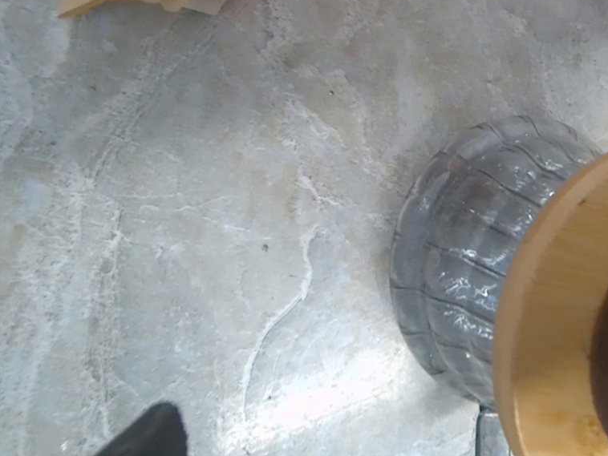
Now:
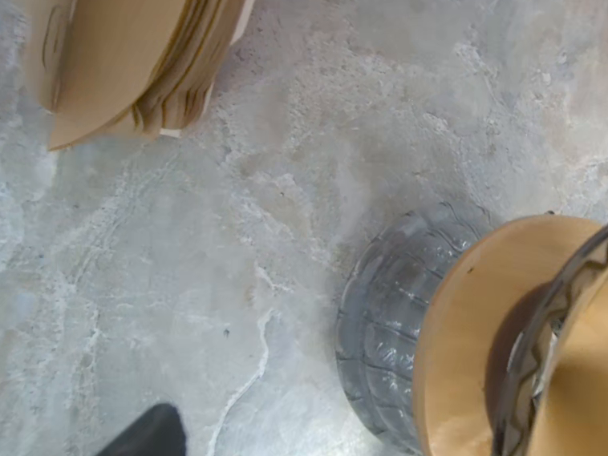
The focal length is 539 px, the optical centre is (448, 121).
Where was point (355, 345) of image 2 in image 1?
[414, 273]
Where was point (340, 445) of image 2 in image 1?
[389, 382]
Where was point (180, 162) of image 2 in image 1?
[214, 45]
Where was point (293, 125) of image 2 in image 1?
[346, 11]
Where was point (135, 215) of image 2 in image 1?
[162, 104]
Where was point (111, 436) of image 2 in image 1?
[134, 351]
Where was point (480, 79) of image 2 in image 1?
out of view
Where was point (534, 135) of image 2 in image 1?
out of view
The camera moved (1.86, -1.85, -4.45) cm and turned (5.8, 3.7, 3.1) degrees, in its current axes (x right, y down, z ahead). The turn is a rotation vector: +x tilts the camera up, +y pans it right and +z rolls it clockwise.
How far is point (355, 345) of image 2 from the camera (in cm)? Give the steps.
Match in image 1: (414, 273)
Lens distortion: small, but non-square pixels can throw off triangulation
Depth ~ 24.1 cm
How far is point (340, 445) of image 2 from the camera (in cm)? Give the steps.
Match in image 1: (389, 382)
Lens distortion: small, but non-square pixels can throw off triangulation
Depth ~ 25.8 cm
